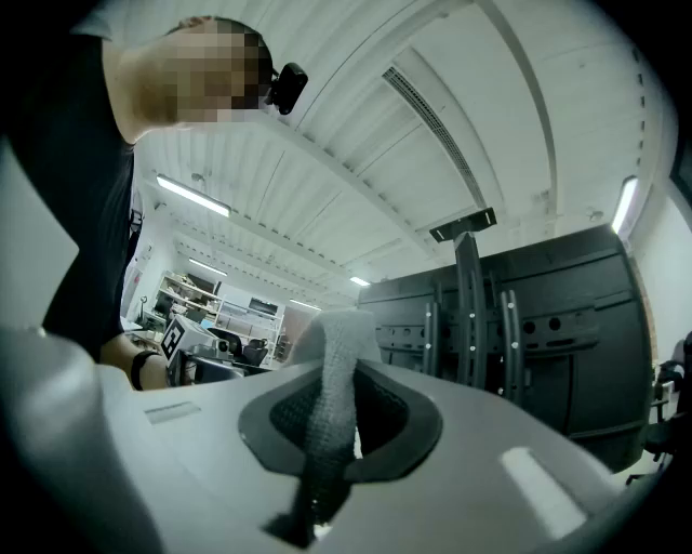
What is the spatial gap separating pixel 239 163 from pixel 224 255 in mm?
3450

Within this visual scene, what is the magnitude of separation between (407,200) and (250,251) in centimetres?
354.9

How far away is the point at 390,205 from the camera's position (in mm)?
1820

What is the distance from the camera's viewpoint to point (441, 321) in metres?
0.441

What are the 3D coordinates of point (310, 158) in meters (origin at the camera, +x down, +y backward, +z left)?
(-1.080, -1.268, 0.332)

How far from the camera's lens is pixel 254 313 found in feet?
16.160

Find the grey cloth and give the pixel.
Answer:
(333, 391)

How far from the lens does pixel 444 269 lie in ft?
2.059

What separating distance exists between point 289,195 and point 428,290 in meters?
1.998

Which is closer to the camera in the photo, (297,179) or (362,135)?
(362,135)

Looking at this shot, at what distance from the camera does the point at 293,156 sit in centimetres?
139.6

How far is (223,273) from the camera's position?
3.982 metres

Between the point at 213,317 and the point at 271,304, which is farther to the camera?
the point at 271,304

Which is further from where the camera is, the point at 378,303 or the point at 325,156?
the point at 325,156

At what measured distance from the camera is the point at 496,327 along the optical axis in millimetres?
329

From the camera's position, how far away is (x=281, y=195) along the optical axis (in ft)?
6.277

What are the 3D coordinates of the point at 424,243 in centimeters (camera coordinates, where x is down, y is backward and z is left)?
(-50.0, -224.5, -112.5)

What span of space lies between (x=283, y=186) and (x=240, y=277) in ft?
13.939
